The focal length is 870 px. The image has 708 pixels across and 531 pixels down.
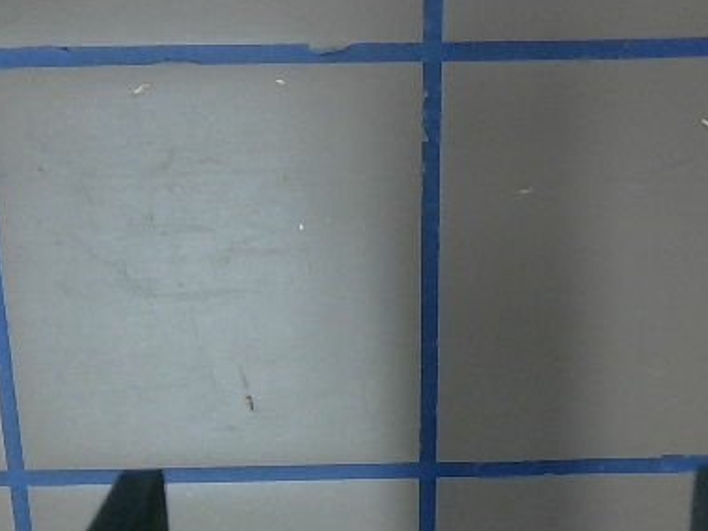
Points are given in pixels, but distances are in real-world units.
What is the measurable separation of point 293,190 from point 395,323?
0.307 feet

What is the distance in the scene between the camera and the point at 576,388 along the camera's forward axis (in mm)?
499

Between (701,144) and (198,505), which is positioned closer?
(701,144)

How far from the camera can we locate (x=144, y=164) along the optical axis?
0.465m

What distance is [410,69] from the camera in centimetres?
45.4

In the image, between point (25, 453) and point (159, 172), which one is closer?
point (159, 172)

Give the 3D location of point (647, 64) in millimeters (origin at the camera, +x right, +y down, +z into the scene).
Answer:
(153, -105, 453)

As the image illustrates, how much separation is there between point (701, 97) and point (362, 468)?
0.914 ft

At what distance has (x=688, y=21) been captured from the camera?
448 mm

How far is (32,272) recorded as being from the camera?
479mm

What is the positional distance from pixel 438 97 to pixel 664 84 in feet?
0.389

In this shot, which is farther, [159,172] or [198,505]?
[198,505]

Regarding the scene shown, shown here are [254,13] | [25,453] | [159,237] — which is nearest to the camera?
[254,13]

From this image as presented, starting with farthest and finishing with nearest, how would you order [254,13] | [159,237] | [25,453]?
1. [25,453]
2. [159,237]
3. [254,13]

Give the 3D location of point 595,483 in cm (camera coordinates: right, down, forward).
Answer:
(14.3, 12.9, 51.3)

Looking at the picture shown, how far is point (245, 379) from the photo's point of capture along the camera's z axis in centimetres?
49.6

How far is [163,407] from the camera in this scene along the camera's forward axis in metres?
0.500

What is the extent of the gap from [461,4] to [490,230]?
119mm

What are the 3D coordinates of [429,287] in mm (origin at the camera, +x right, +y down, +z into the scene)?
(42, 12, 483)

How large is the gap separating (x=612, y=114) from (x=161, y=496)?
0.379 metres

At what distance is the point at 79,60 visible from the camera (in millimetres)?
452

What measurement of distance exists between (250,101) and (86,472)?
23.6 cm

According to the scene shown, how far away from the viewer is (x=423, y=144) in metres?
0.463
